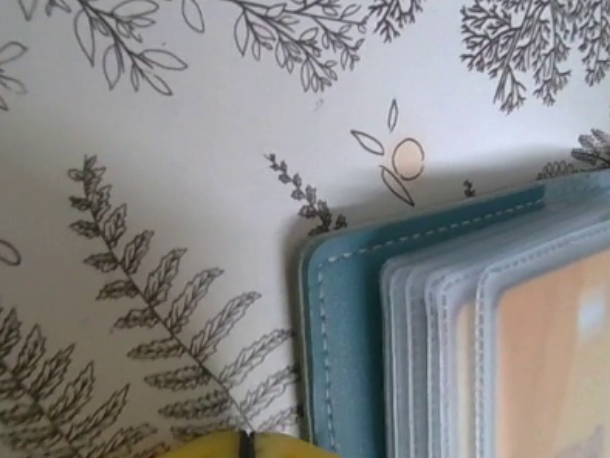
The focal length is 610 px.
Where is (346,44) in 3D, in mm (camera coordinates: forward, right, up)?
(97, 6, 29)

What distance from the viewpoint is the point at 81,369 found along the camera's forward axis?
0.263 ft

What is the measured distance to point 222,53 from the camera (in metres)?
0.09

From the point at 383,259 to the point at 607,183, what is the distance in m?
0.06

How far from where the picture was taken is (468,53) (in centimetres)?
11.3

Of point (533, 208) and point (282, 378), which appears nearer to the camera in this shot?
point (282, 378)

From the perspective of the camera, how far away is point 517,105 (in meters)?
0.12

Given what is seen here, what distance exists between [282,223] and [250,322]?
1.6 cm

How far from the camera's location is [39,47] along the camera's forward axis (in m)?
0.07

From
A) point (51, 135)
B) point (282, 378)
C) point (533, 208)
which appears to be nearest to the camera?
point (51, 135)

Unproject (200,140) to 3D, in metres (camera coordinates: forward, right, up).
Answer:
(0.085, -0.015, 0.013)

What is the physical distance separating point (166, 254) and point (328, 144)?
32 mm

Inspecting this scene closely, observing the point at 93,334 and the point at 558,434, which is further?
the point at 558,434

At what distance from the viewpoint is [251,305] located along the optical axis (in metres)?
0.09

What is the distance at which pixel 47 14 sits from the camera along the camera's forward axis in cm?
7.1

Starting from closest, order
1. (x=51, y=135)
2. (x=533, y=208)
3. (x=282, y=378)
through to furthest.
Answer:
(x=51, y=135)
(x=282, y=378)
(x=533, y=208)

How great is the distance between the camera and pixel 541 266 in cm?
10.2

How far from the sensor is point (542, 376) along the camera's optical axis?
10.5cm

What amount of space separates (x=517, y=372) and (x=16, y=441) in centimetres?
7.7

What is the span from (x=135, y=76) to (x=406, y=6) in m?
0.05

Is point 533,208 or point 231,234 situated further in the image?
point 533,208

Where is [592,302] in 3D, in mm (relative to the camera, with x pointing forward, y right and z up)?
(112, 50, -13)

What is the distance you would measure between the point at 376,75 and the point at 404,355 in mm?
45
